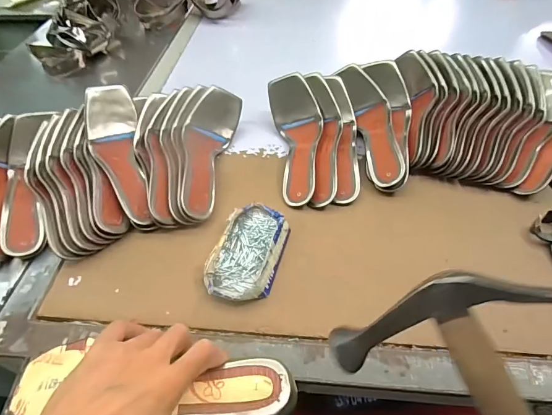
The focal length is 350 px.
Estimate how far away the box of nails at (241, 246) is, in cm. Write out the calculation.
Edges: (261, 204), (230, 300)
Actual span ≈ 12.5 cm
Span in the image = √((261 - 230)² + (300 - 204)²) = 101 px
Depth = focal length · actual span / span in the image = 350 · 12.5 / 101 = 43.3 cm
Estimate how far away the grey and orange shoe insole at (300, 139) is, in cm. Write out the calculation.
Edges: (289, 74), (308, 202)
Actual span ≈ 20.2 cm
Span in the image = √((308 - 289)² + (202 - 74)²) = 129 px
Depth = focal length · actual span / span in the image = 350 · 20.2 / 129 = 54.8 cm
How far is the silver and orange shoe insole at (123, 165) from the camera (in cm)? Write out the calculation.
Edges: (113, 85), (135, 226)
Actual span ≈ 20.6 cm
Span in the image = √((135 - 113)² + (226 - 85)²) = 143 px
Depth = focal length · actual span / span in the image = 350 · 20.6 / 143 = 50.4 cm
